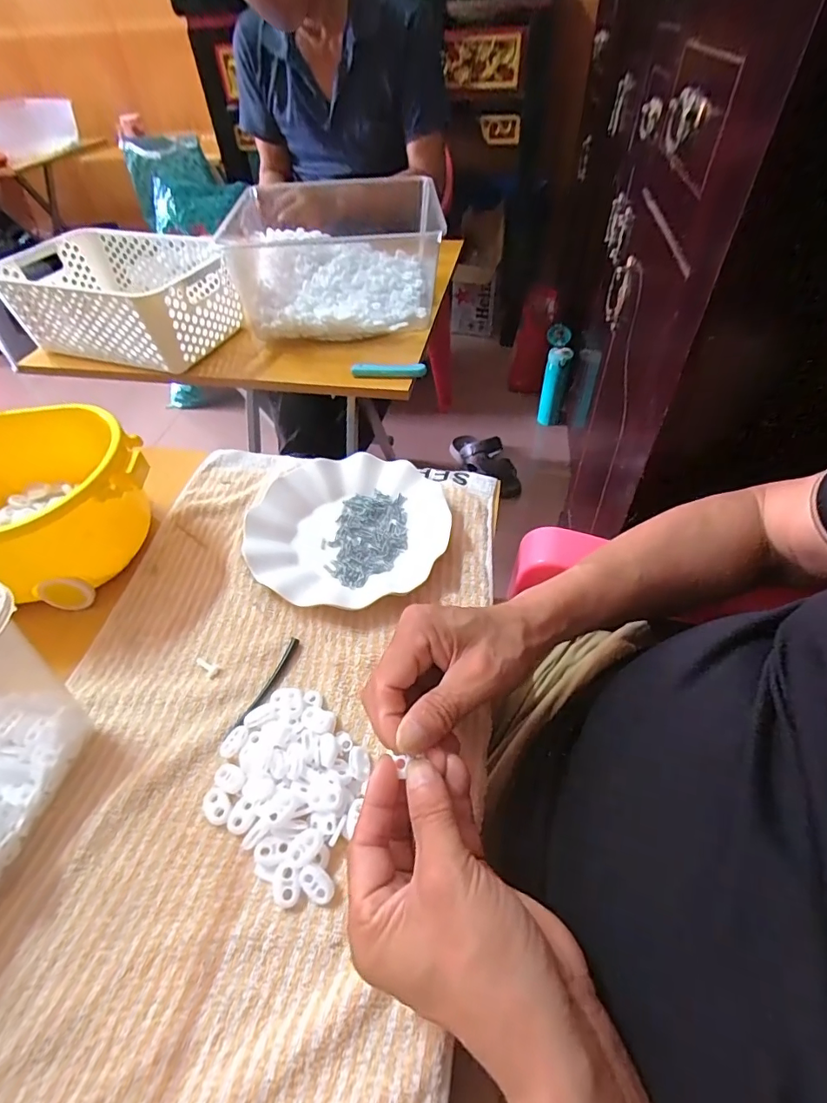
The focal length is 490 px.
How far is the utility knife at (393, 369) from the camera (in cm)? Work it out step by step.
Edge pixels: (351, 371), (427, 370)
True span parallel to the image plane ~ 10.3 cm
Apparent span = sqrt((427 - 351)**2 + (371 - 370)**2) = 76 px
Depth = focal length * true span / apparent span = 490 * 10.3 / 76 = 66.4 cm
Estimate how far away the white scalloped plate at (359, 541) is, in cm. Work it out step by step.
Edge pixels: (243, 532), (450, 532)
True span parallel to the image plane ~ 19.3 cm
Apparent span = 450 - 243 = 207 px
Depth = focal length * true span / apparent span = 490 * 19.3 / 207 = 45.7 cm
